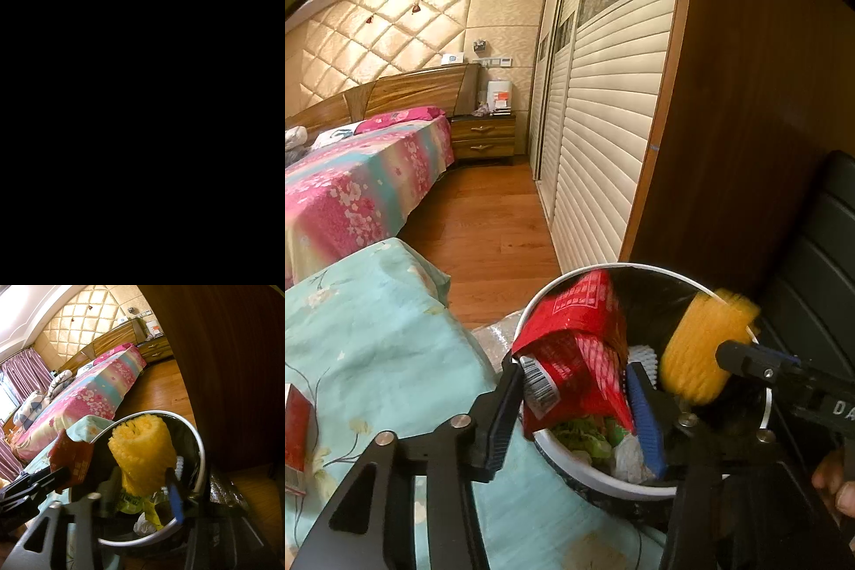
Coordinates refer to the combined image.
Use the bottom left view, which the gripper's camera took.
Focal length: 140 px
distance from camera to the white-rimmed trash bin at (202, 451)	0.119 m
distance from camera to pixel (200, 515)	0.059 m
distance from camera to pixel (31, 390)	2.073 m
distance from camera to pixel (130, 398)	1.488 m
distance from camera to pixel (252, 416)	0.275 m
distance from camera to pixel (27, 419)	1.333 m
